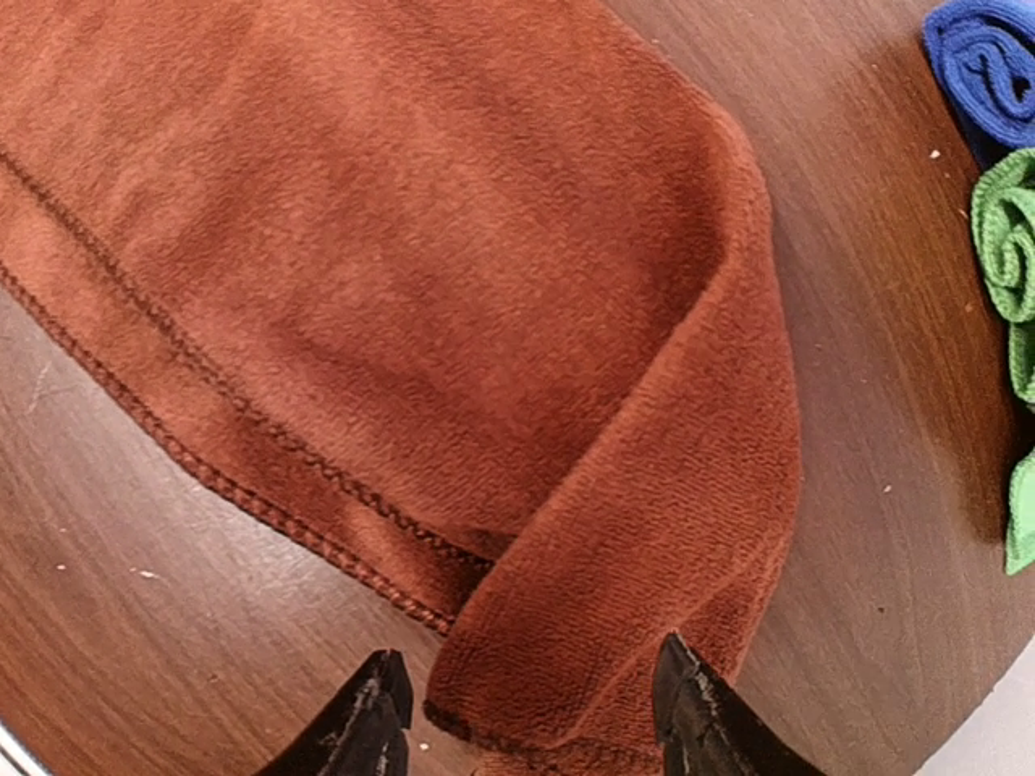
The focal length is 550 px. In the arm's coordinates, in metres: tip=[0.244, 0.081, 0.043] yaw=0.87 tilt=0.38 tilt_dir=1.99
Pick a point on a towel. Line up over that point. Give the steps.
Towel: pixel (418, 265)
Spot straight below the gripper: (528, 659)
Gap right in the picture: about -0.019 m
Gap up in the picture: about 0.080 m
Picture right, in the arm's axes = (cos(yaw), sin(yaw)) = (cos(0.87), sin(0.87)) = (0.645, 0.764)
Picture up, in the arm's axes = (-sin(yaw), cos(yaw)) = (-0.764, 0.645)
Move = gap right * picture right + gap up * picture up = -0.019 * (0.645, 0.764) + 0.080 * (-0.764, 0.645) = (-0.073, 0.037) m
New position = tip + move = (0.244, 0.081) + (-0.073, 0.037) = (0.171, 0.118) m
Length of the move = sqrt((-0.073)^2 + 0.037^2) = 0.082 m
Already lined up (within 0.02 m)? 0.082 >= 0.02, so no
